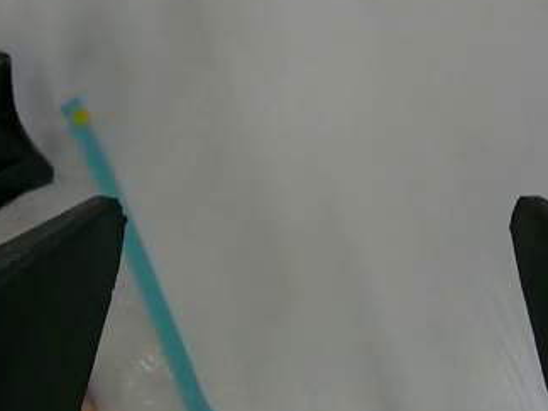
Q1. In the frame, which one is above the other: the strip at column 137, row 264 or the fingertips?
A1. the fingertips

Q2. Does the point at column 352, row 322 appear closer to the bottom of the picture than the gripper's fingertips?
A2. yes

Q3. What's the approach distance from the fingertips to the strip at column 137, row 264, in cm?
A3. approximately 14.1 centimetres

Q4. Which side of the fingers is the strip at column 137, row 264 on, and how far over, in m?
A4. 0.133 metres left

